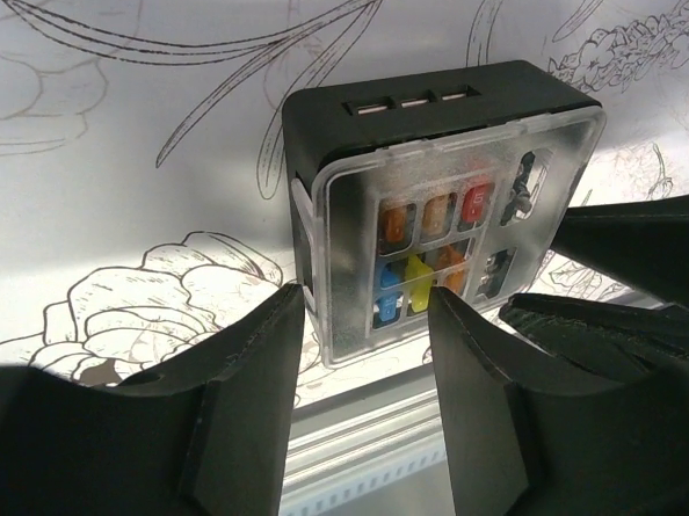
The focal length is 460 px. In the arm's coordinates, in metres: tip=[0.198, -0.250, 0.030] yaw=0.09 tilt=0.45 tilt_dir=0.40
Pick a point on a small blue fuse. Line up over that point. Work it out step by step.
Small blue fuse: pixel (386, 302)
Going straight down, the gripper lands at: (351, 293)
Error right in the picture ≈ 0.008 m
Error up in the picture ≈ 0.002 m
Picture right, in the arm's axes = (cos(yaw), sin(yaw)) = (cos(0.09), sin(0.09)) = (0.996, 0.090)
Picture up, in the arm's axes = (-sin(yaw), cos(yaw)) = (-0.090, 0.996)
Move = error right × picture right + error up × picture up = 0.008 × (0.996, 0.090) + 0.002 × (-0.090, 0.996) = (0.008, 0.003) m
Goal = tip + move = (0.198, -0.250) + (0.008, 0.003) = (0.206, -0.247) m
Distance to move = √(0.008² + 0.003²) = 0.009 m
Already lined up (within 0.02 m)? 0.009 < 0.02, so yes
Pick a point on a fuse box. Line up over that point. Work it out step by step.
Fuse box: pixel (435, 179)
Going straight down, the gripper lands at: (351, 293)
Error right in the picture ≈ 0.020 m
Error up in the picture ≈ 0.046 m
Picture right, in the arm's axes = (cos(yaw), sin(yaw)) = (cos(0.09), sin(0.09)) = (0.996, 0.090)
Picture up, in the arm's axes = (-sin(yaw), cos(yaw)) = (-0.090, 0.996)
Move = error right × picture right + error up × picture up = 0.020 × (0.996, 0.090) + 0.046 × (-0.090, 0.996) = (0.016, 0.048) m
Goal = tip + move = (0.198, -0.250) + (0.016, 0.048) = (0.214, -0.202) m
Distance to move = √(0.016² + 0.048²) = 0.051 m
Already lined up (within 0.02 m)? 0.051 ≥ 0.02, so no
